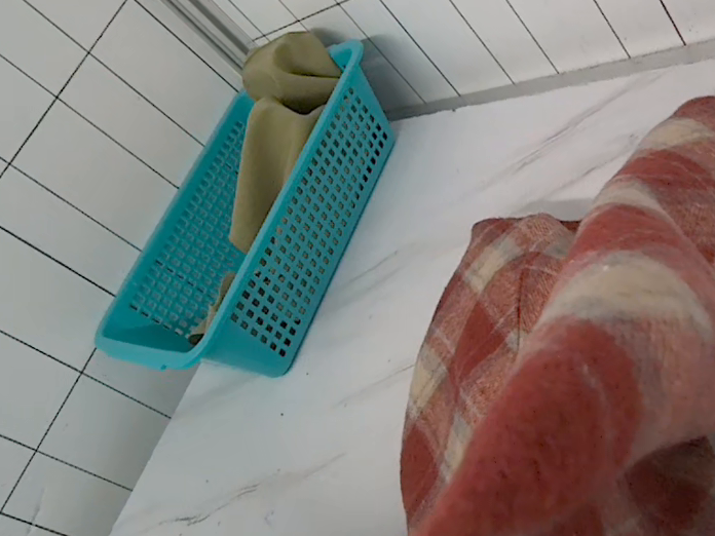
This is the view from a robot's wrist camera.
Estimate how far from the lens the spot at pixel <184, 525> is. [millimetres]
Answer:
678 mm.
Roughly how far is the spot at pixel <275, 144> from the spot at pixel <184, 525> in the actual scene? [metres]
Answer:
0.342 m.
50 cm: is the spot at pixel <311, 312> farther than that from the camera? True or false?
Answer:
True.
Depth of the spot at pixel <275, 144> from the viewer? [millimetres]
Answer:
685 mm.
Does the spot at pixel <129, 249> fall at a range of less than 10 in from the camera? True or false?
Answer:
False.
